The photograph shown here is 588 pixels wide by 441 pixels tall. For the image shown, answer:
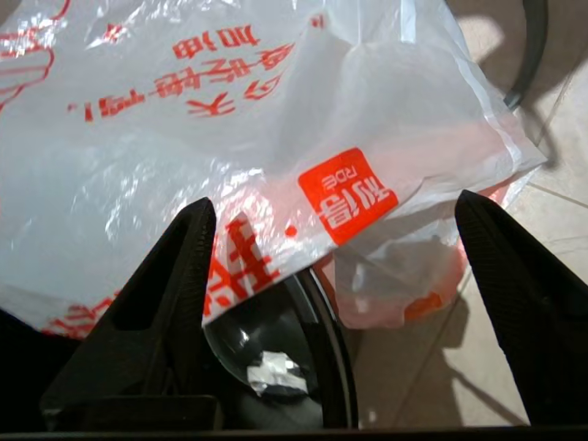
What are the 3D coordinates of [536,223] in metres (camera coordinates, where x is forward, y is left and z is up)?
(0.408, -0.254, -0.003)

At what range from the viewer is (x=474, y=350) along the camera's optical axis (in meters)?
0.419

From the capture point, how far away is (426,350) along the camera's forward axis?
0.439 meters

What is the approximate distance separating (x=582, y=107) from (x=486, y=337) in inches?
10.16

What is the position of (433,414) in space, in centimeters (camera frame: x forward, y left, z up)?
(42.9, -15.4, -21.4)

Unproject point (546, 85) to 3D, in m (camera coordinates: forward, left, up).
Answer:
(0.414, -0.268, 0.143)

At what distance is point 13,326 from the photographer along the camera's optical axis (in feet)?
0.910

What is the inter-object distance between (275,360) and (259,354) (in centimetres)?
2.3

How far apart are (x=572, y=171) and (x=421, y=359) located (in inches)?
10.01

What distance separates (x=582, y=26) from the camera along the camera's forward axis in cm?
40.6

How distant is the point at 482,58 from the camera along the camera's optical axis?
43.0cm

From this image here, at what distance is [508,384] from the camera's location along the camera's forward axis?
1.336 feet

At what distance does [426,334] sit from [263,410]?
0.202 metres

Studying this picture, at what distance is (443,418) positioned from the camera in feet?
1.398

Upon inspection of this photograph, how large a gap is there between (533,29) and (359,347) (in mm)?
401

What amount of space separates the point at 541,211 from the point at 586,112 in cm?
10.9

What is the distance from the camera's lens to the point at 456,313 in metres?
0.432

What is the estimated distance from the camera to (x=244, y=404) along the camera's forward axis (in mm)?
447
